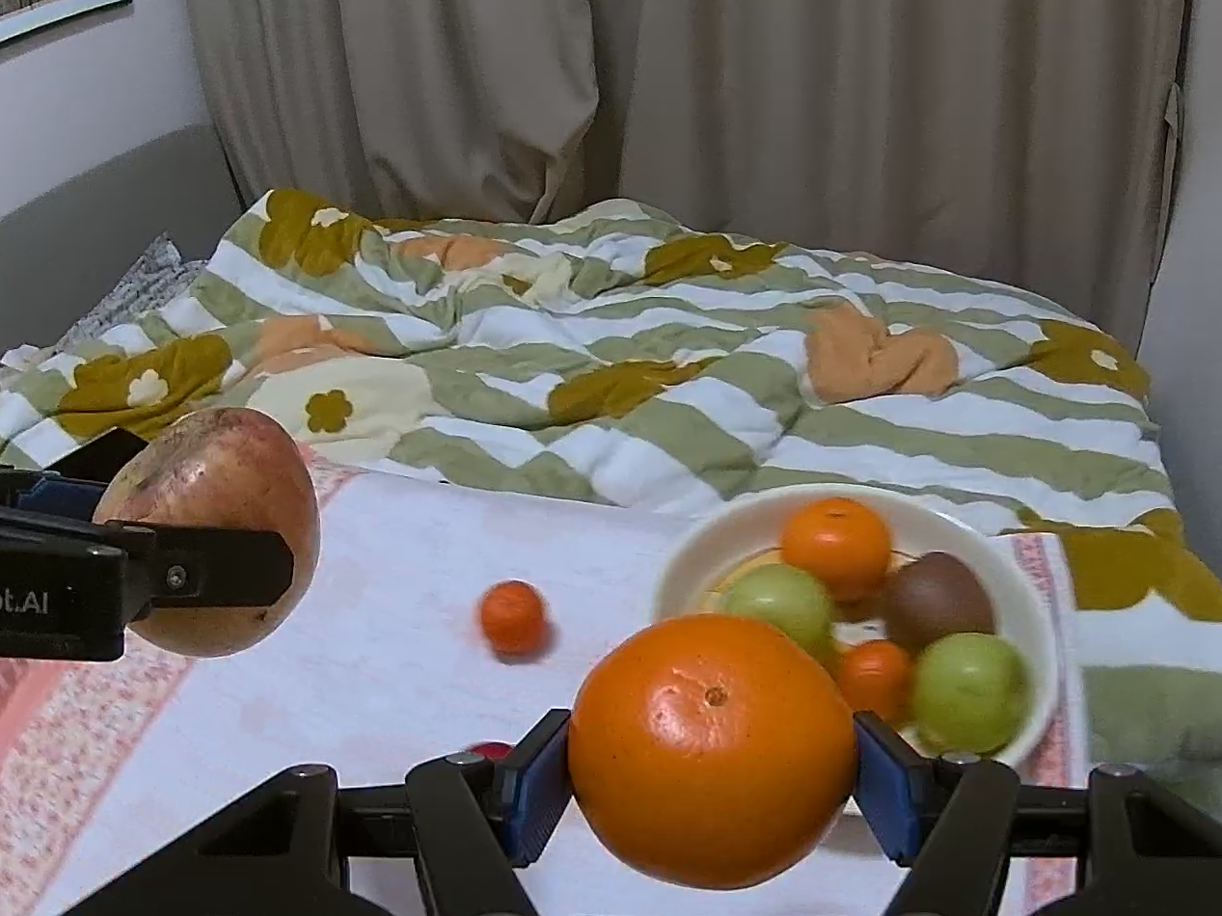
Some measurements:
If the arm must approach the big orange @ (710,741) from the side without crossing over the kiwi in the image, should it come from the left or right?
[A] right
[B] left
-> B
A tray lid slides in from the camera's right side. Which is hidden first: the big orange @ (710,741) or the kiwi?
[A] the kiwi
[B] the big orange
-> A
